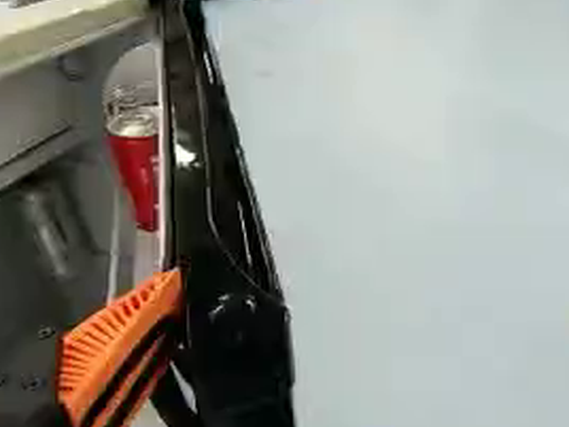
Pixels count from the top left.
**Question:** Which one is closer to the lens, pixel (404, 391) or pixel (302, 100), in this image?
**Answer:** pixel (404, 391)

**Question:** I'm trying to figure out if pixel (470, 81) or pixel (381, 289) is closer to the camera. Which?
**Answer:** pixel (381, 289)

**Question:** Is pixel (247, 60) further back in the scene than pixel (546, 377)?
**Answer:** Yep

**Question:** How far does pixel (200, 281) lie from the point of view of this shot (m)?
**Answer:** 0.18

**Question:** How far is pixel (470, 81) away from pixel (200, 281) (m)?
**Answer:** 2.24

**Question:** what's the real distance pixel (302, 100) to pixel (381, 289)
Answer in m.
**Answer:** 1.08

